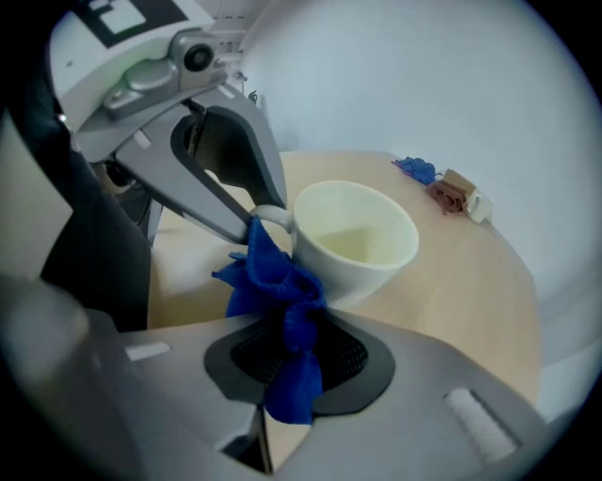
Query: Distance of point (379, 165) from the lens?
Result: 45.2 centimeters
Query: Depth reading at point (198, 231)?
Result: 18.3 centimeters
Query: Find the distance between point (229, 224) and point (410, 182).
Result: 54.4 centimeters
